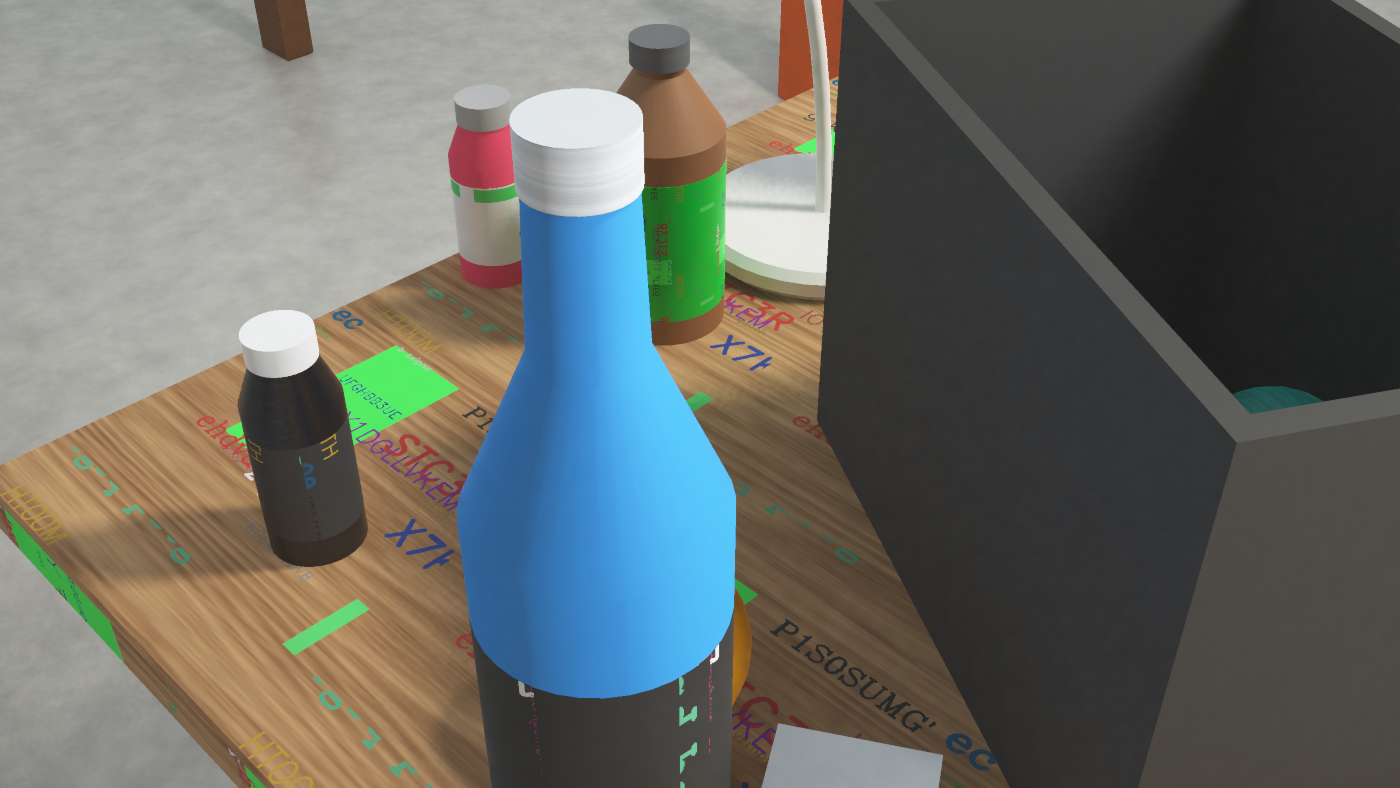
Q1. how far away is the bottle near 679,186 from the camera in this shot
Use mm.
A1. 724

Q2. Is the separation between the point at 1247,776 and the camera under 700 mm? (yes/no)
A2. Yes

Q3. does the camera sit more than 840 mm from the point at 571,668
(yes/no)
A3. No

Q4. What is the depth value of the point at 1361,689 (mm)?
A4. 446

Q5. Let me know the depth of the point at 444,459. Use mm.
A5. 704

